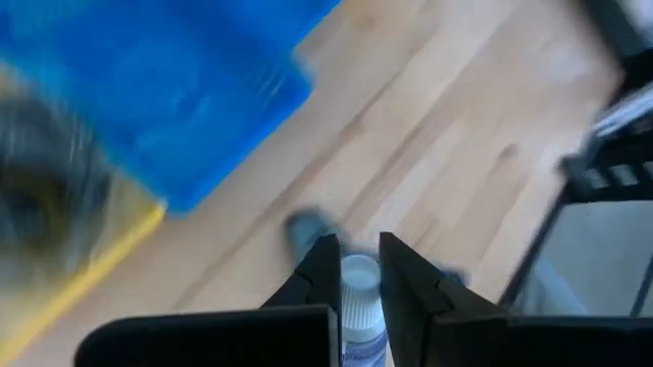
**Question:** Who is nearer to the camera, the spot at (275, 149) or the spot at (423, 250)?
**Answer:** spot at (275, 149)

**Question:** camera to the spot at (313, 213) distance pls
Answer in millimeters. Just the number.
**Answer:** 243

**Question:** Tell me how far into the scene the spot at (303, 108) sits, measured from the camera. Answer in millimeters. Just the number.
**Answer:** 266

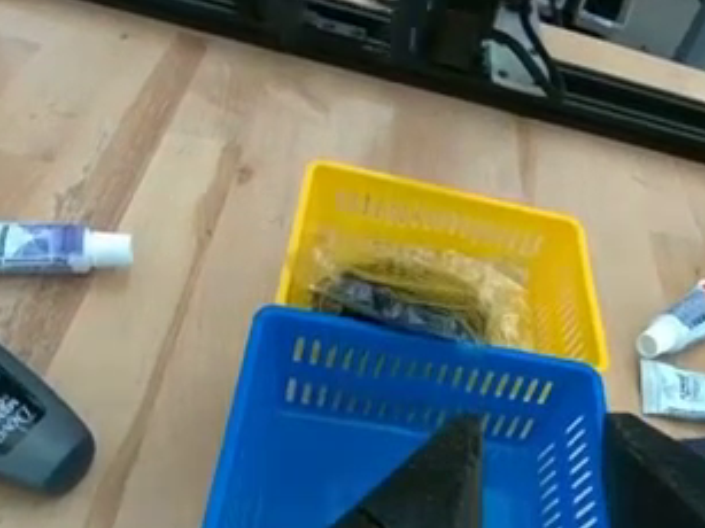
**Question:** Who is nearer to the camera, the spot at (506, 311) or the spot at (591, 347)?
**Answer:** spot at (591, 347)

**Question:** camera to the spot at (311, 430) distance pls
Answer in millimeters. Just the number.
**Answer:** 338

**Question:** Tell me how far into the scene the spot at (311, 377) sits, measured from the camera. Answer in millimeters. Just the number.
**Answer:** 330

